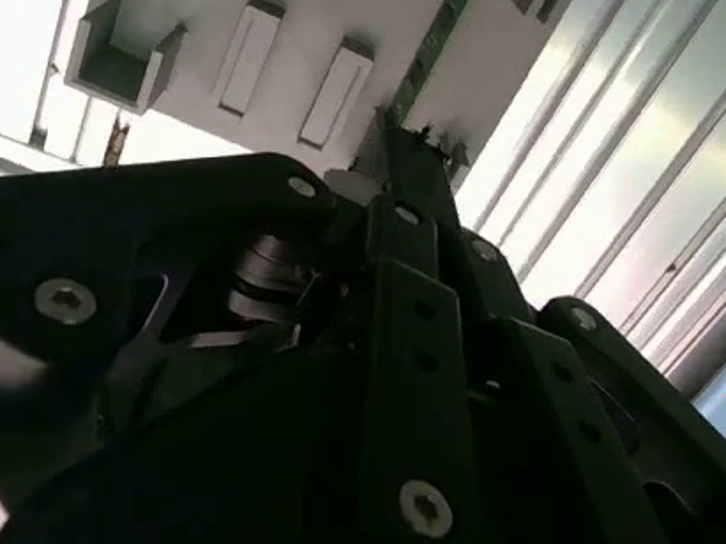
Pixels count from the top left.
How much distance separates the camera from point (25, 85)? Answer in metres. 0.354 m.
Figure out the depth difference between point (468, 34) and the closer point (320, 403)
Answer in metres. 0.244 m.
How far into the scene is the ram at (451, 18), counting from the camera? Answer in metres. 0.306 m.
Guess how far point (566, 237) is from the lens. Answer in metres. 0.398 m.
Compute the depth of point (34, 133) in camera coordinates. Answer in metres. 0.372 m.
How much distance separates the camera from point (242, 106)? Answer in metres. 0.342 m.
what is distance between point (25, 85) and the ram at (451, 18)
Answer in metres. 0.222 m.
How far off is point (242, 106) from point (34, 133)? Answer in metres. 0.123 m.
